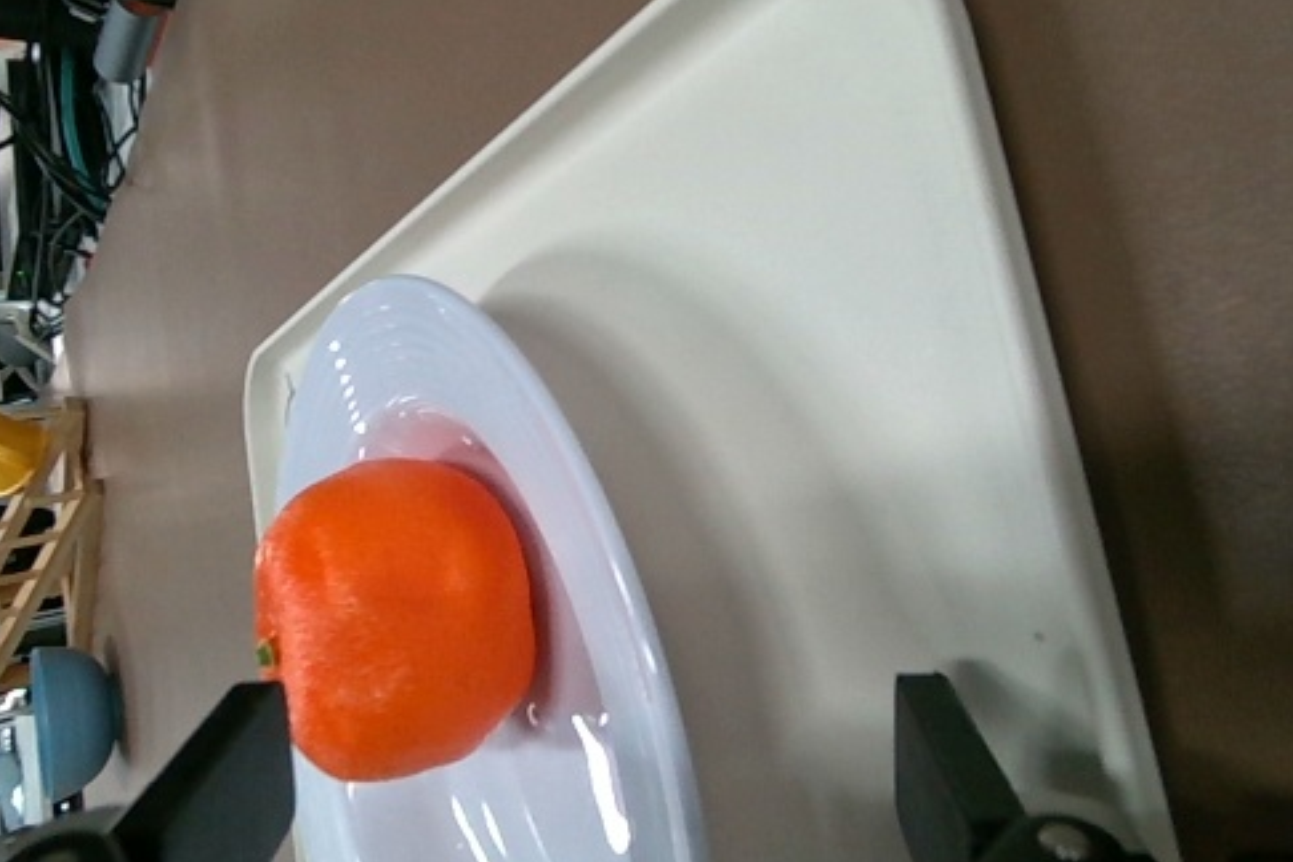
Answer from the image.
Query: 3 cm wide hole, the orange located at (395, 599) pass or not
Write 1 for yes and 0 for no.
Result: 0
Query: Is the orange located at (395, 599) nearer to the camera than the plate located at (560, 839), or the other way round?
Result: orange
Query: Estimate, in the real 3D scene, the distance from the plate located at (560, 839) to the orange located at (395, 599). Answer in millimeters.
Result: 83
